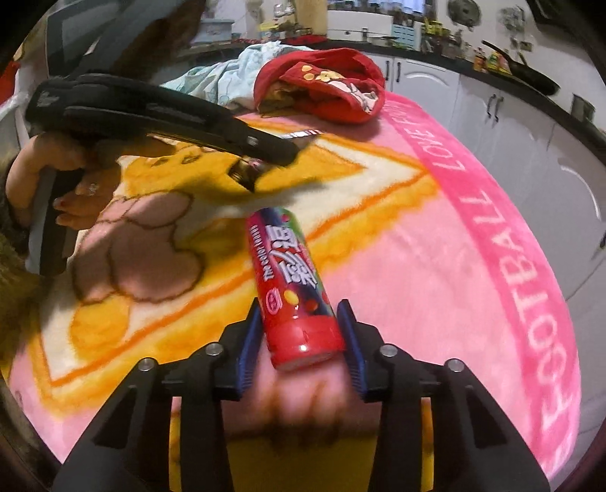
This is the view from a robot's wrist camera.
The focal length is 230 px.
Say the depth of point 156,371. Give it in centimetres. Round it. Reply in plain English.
From the viewpoint of this photo, point 156,371 is 6 cm away.

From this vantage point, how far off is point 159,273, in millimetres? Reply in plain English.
Point 159,273 lies at roughly 143 mm from the camera.

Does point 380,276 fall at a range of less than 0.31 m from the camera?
yep

